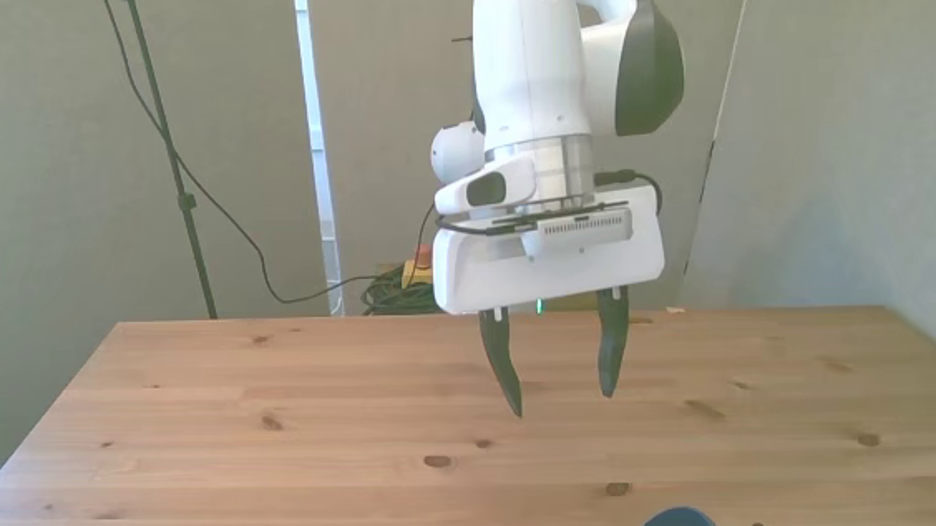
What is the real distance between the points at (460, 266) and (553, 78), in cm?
15.7
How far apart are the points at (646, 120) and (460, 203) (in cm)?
19.8
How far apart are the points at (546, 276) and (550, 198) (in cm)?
6.7
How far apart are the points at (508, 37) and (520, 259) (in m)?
0.168
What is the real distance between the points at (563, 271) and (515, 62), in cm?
16.8
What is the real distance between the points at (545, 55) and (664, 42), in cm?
13.0
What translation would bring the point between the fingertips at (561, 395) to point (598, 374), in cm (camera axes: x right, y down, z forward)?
3.6, -1.9, 0.9
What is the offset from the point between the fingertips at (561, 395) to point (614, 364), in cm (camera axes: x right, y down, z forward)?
4.5, -2.9, -0.9
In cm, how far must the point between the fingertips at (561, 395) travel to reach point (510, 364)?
6.4
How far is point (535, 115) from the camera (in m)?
0.504
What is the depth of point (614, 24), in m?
0.572
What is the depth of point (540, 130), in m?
0.503
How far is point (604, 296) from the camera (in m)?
0.570
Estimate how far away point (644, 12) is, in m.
0.573
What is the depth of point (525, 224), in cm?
53.8
